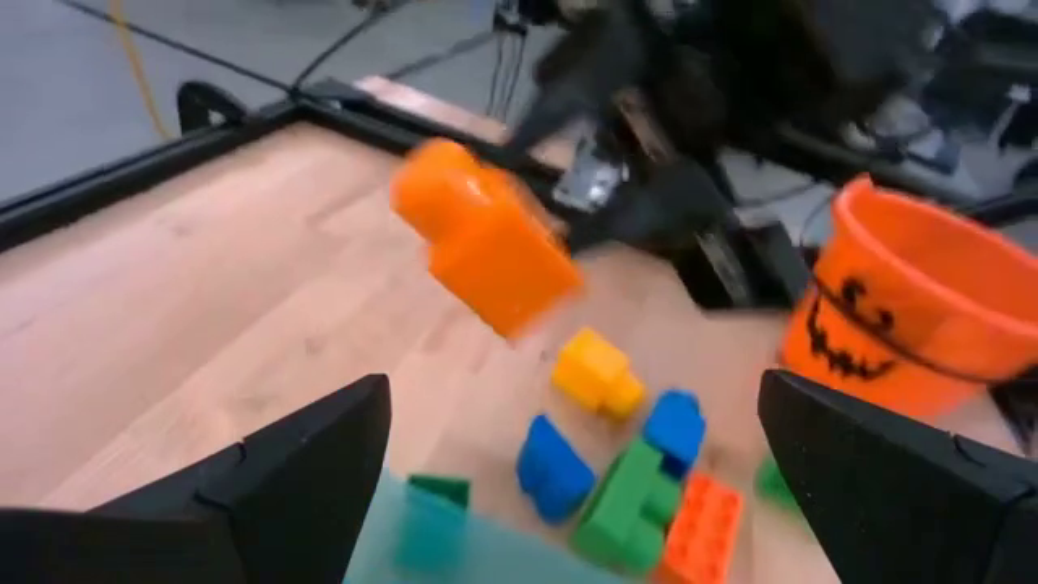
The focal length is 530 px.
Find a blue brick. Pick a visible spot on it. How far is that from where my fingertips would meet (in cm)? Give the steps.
Where the fingertips would meet: pixel (572, 389), depth: about 11.0 cm
Blue brick: pixel (557, 477), depth: about 26.4 cm
Ahead = object depth - fingertip depth = 26.4 - 11.0 = 15.4 cm
Right of the fingertips: about 0.7 cm
Down from the fingertips: about 7.2 cm
Straight-line distance = sqrt(ahead^2 + right^2 + down^2) = sqrt(15.4^2 + 0.7^2 + 7.2^2) = 17.0 cm
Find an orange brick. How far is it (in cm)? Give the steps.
Pixel: (704, 528)
Opposite edges: (672, 525), (734, 545)
Size in pixels = sqrt((734 - 672)^2 + (545 - 525)^2) = 65 px
True size: about 3.3 cm
Depth = focal length * true size / size in pixels = 530 * 3.3 / 65 = 26.9 cm
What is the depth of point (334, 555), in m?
0.083
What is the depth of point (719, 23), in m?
0.201
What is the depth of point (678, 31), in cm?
19.6
